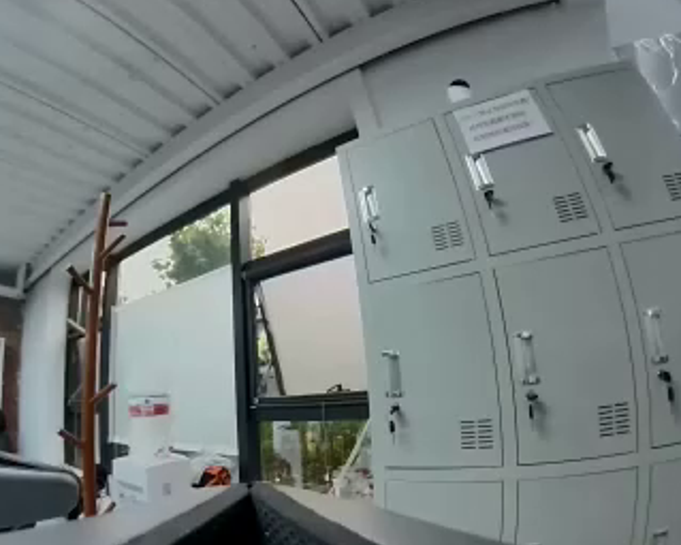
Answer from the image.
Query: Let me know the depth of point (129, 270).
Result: 2.64 metres
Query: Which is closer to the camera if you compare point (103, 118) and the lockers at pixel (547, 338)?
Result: the lockers at pixel (547, 338)
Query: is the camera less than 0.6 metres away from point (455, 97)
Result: no
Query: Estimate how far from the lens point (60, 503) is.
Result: 0.10 metres
